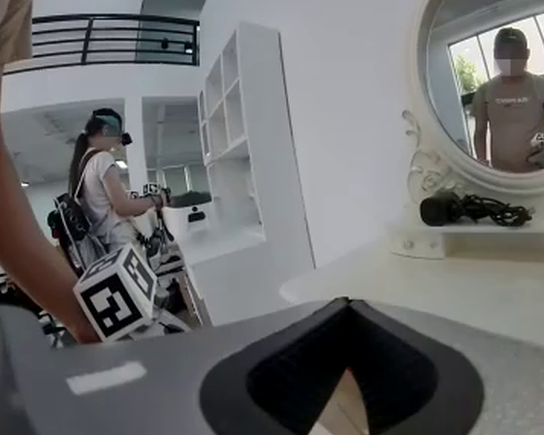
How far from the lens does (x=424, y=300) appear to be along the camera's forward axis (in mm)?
344

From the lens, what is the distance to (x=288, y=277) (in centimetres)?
119.0

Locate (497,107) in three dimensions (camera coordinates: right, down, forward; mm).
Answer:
(511, -259, 327)

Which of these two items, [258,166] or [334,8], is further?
[258,166]

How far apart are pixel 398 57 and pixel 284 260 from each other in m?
1.008

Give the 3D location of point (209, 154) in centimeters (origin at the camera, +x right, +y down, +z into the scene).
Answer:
(-47.8, -45.9, 173.8)

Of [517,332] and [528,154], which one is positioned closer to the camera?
[517,332]

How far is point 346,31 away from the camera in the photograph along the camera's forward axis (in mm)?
677

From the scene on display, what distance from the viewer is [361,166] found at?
779 millimetres

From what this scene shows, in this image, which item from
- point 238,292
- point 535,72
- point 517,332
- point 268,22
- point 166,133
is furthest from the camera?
point 166,133

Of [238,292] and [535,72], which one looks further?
[238,292]

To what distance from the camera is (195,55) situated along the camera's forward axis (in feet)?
10.313

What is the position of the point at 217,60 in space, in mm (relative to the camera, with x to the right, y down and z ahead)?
(-422, -1015, 1376)

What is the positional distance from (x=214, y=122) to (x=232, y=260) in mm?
1096

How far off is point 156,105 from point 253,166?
300.2 centimetres

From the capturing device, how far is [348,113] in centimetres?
77.7

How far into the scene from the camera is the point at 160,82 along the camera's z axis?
9.617 feet

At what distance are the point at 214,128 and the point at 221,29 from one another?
134.1 centimetres

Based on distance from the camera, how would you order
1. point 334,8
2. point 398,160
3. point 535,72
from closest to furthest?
point 535,72 → point 398,160 → point 334,8

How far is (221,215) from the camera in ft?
5.876

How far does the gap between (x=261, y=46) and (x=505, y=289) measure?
1.422 metres

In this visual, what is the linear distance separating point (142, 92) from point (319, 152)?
9.985 feet

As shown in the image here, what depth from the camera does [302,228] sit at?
1.215m
